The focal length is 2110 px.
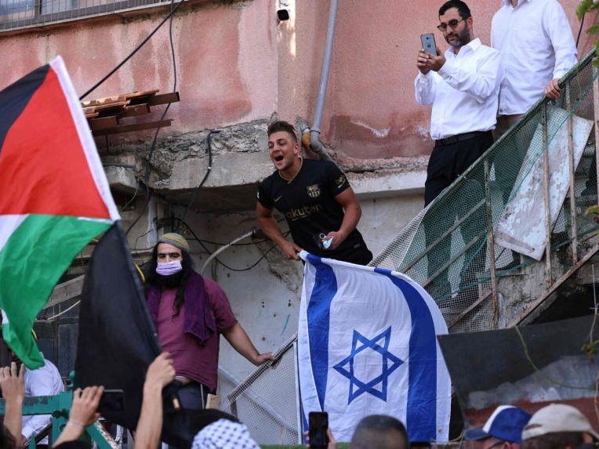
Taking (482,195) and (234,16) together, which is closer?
(482,195)

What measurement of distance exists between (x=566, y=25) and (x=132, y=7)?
198 inches

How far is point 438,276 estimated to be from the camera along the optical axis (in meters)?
14.6

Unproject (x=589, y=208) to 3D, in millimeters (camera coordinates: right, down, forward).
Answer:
(1316, -71, 9551)

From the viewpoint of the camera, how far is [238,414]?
15905 millimetres

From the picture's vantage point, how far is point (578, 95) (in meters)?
13.9

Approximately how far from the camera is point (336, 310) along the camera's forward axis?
14.0 metres

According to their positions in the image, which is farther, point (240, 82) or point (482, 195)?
point (240, 82)

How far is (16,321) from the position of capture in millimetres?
10301

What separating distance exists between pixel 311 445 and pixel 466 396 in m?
1.30

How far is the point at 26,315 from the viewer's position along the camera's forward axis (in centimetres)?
1030

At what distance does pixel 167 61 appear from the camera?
18.9 m

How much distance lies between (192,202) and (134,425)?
357 inches

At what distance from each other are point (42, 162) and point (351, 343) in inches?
154

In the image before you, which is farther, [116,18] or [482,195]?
[116,18]

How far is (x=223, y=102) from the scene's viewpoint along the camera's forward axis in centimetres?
1844

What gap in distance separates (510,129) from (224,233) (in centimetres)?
641

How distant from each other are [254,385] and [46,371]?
1598 mm

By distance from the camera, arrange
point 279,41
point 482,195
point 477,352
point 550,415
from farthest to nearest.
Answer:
point 279,41
point 482,195
point 477,352
point 550,415

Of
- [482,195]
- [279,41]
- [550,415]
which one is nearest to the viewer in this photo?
[550,415]

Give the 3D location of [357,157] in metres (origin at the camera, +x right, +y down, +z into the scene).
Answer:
(0.53, -0.62, 19.52)

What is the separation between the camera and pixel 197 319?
566 inches

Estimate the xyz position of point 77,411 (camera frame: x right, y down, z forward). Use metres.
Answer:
(-1.00, 0.84, 9.45)
